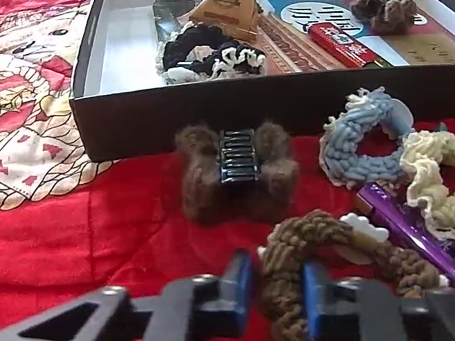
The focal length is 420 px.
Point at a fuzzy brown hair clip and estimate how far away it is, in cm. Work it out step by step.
Location: (251, 170)
Edge pixels: (183, 176), (297, 170)
Size in the image = sqrt((297 - 183)**2 + (176 - 170)**2) = 114 px
Real size ~ 4.8 cm
Distance = focal length * real size / size in the image = 420 * 4.8 / 114 = 17.7 cm
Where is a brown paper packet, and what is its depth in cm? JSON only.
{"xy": [232, 9], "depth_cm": 29.0}
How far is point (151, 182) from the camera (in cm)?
19.7
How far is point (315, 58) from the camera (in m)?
0.291
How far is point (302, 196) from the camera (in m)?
0.199
